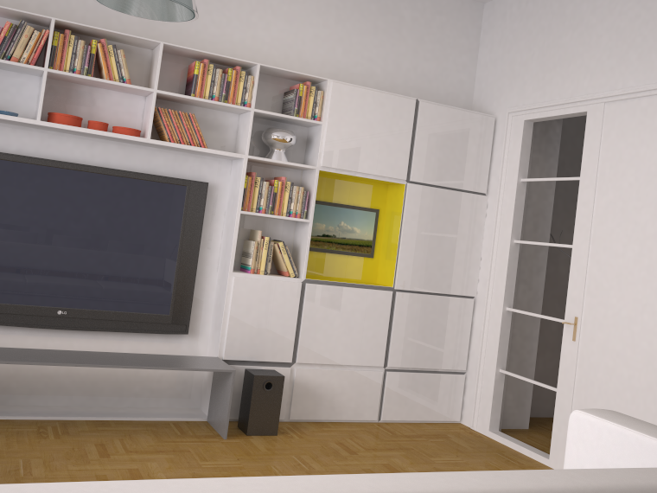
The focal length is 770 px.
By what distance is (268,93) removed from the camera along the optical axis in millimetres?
5652

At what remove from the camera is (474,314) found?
6.12m

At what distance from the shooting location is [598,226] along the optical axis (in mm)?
4925

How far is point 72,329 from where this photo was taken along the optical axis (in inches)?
203

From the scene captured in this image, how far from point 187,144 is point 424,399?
2.65m

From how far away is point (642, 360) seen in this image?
4.49 meters

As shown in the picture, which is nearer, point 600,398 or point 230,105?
point 600,398

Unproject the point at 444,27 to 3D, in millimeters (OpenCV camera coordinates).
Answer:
(975, -1840, 6302)

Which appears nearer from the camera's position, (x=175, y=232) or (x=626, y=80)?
(x=626, y=80)

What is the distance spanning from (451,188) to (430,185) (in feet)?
0.65

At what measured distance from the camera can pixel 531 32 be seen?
579 centimetres

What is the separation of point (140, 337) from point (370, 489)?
410cm

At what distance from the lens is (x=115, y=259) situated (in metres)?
5.23

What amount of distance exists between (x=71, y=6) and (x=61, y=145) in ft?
3.11

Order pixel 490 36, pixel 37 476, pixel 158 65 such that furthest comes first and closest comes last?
pixel 490 36 → pixel 158 65 → pixel 37 476

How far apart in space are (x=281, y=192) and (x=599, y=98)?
2.29 m

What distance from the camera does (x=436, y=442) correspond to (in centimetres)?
545

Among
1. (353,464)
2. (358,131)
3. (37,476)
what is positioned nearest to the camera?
(37,476)

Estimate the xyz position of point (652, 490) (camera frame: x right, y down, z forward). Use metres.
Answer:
(0.76, 0.58, 1.81)

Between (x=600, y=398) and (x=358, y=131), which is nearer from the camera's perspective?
(x=600, y=398)

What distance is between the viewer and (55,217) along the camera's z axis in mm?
5066

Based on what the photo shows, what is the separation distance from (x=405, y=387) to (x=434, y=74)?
8.38 ft

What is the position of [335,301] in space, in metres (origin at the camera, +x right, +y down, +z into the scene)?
(0.06, 0.40, 5.64)
